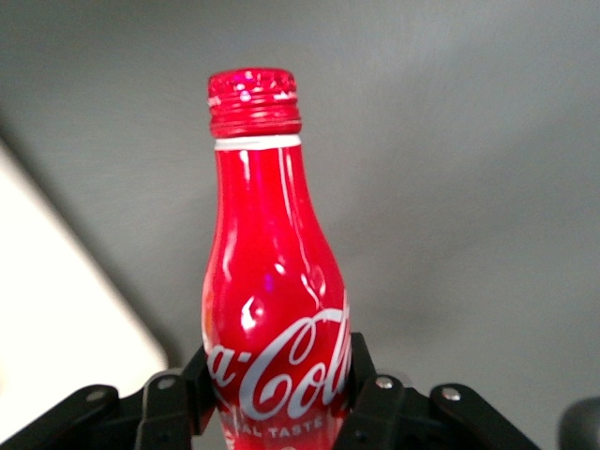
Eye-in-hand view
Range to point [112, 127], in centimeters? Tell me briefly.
22.6 cm, roughly.

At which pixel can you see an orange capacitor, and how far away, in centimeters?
No orange capacitor in view, so I can't say.

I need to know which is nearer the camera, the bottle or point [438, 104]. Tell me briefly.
That would be the bottle.

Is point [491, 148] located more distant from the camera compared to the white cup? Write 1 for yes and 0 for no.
I don't see the white cup anywhere in the frame.

